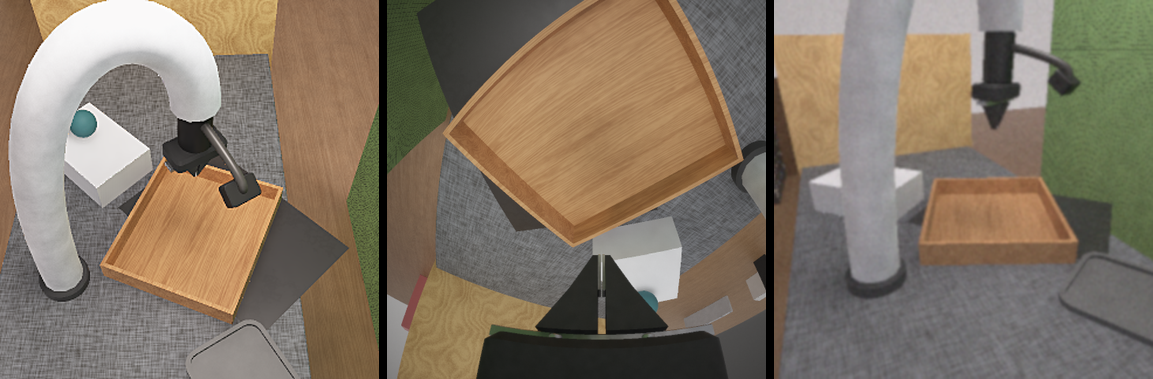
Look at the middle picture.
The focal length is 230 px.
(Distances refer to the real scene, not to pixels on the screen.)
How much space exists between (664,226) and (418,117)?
87.8cm

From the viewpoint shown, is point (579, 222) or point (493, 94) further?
point (579, 222)

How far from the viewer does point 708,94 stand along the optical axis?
0.218 metres

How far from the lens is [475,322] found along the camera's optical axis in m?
0.483

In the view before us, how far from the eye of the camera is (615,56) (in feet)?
0.704

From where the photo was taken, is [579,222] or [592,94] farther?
[579,222]

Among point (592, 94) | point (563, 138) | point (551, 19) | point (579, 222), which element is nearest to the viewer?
point (551, 19)

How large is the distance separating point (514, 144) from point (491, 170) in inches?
1.79

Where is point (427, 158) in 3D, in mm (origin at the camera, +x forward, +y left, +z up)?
(1119, 855, 173)

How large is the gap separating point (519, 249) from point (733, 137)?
0.406m

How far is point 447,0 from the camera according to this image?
174 mm

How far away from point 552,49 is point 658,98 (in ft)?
0.430

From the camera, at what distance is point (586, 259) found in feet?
1.468

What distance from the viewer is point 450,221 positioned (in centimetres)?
40.0

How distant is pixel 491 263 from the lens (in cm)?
48.0

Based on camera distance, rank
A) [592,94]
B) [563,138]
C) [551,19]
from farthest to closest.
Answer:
[563,138], [592,94], [551,19]

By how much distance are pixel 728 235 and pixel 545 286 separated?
43.7cm

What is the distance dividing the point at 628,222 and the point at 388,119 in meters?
0.718

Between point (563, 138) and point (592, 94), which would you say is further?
point (563, 138)

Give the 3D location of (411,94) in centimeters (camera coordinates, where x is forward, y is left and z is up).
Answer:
(57.2, 54.4, 29.9)

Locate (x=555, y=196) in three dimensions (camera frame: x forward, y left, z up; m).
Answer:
(0.342, 0.031, -0.011)

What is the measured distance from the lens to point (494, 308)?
1.762ft

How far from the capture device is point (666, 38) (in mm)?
195

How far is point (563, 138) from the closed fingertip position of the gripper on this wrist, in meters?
0.189

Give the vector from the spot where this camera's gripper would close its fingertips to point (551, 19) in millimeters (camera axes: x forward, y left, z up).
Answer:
(71, 45, 215)
